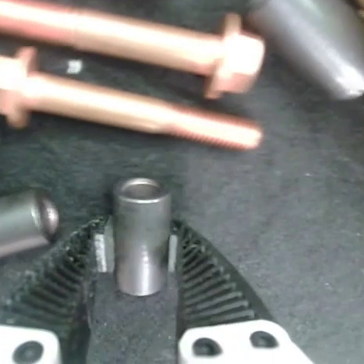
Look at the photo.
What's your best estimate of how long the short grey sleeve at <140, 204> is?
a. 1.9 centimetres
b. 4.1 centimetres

b

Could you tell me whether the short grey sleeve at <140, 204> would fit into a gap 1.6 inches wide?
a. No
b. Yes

b

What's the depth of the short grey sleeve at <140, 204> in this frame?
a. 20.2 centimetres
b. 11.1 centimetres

b

